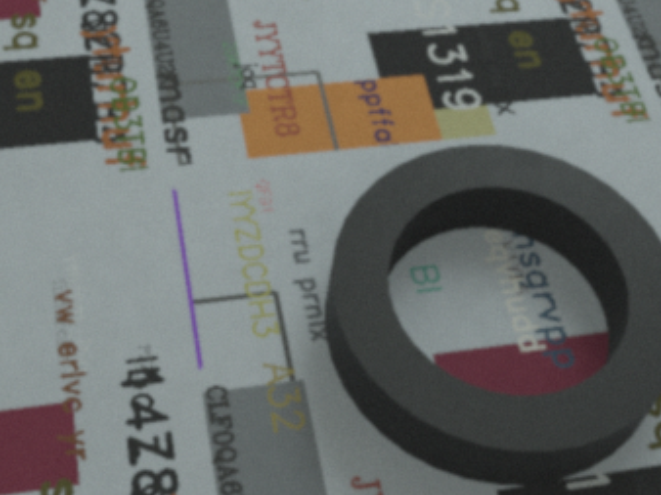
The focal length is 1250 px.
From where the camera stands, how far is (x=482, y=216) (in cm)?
42.6

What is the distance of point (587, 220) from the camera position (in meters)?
0.408

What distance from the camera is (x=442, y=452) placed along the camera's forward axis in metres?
0.371

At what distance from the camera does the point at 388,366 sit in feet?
1.218

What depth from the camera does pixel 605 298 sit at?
1.359 ft

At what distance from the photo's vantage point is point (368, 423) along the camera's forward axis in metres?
0.387

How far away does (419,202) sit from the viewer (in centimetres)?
40.5
